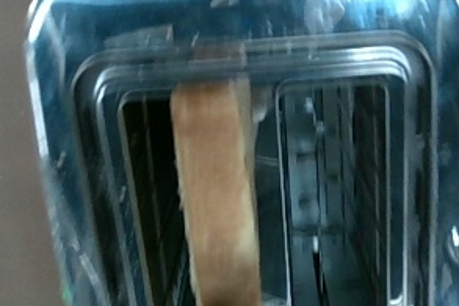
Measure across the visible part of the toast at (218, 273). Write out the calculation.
Actual span ≈ 2.2 cm
Edges: (191, 276), (258, 270)
Span in the image = √((258 - 191)² + (276 - 270)²) = 67 px
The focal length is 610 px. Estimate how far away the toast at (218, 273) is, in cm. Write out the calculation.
Depth = focal length · actual span / span in the image = 610 · 2.2 / 67 = 20.0 cm
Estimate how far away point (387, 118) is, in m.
0.21
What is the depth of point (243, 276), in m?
0.20
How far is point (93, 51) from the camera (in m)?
0.19
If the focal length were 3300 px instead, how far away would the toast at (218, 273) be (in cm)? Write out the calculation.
Depth = focal length · actual span / span in the image = 3300 · 2.2 / 67 = 108.4 cm
